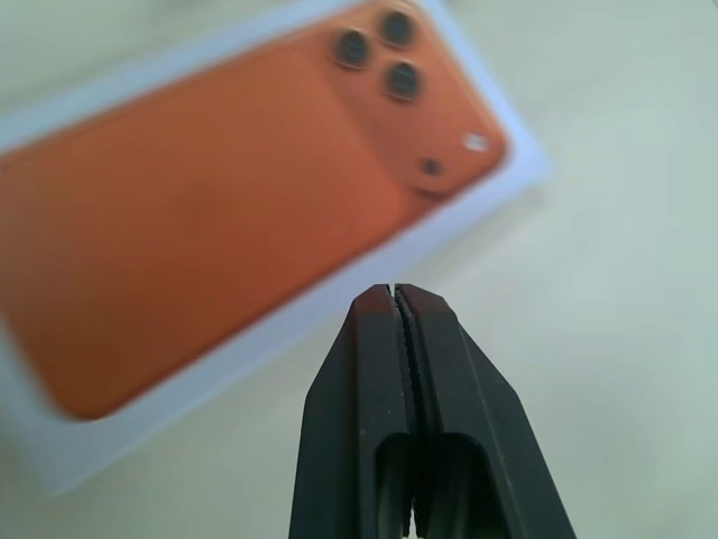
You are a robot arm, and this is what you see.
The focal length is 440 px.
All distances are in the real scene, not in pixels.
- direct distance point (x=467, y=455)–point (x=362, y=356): 2.0 centimeters.
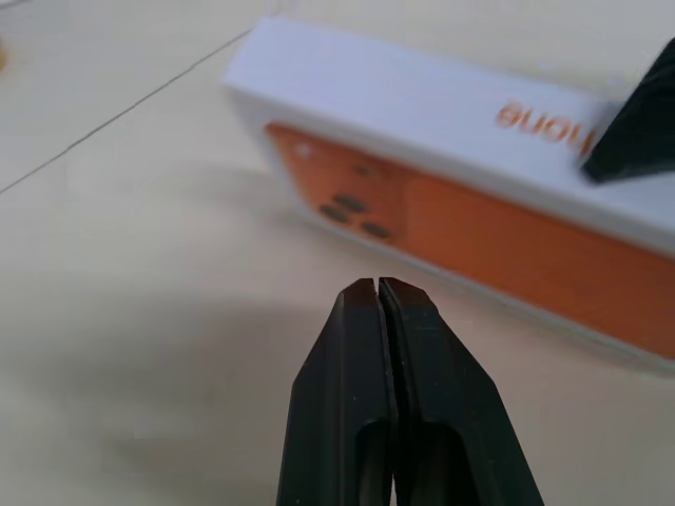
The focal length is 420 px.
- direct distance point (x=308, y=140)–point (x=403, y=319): 7.7 centimeters.
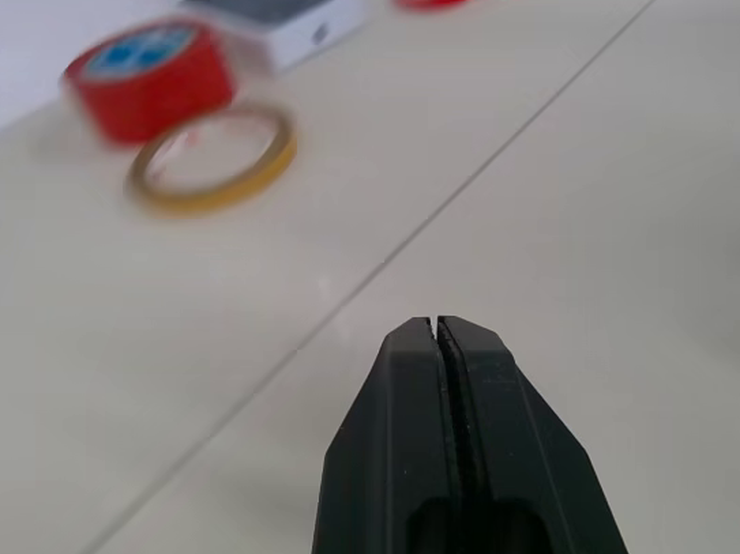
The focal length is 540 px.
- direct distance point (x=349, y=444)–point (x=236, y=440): 15.6 centimeters.
